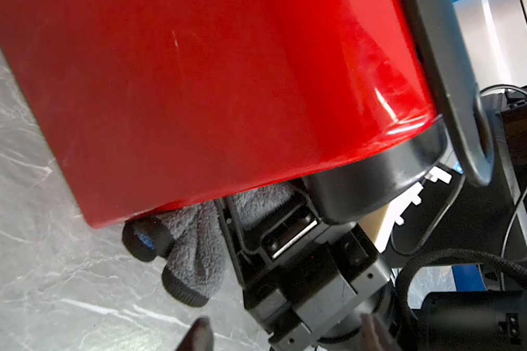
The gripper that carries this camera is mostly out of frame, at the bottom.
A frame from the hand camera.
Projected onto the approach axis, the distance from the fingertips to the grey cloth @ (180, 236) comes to 7 cm.
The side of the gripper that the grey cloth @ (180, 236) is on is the left.
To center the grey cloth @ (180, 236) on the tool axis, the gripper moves 5 cm left and 3 cm down.
